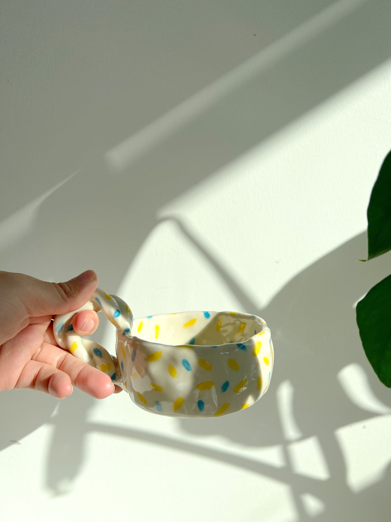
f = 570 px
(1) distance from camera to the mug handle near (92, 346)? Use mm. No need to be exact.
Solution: 403mm
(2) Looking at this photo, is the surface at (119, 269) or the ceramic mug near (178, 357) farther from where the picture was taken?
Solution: the surface at (119, 269)
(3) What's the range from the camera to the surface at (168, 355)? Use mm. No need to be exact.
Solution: 361mm
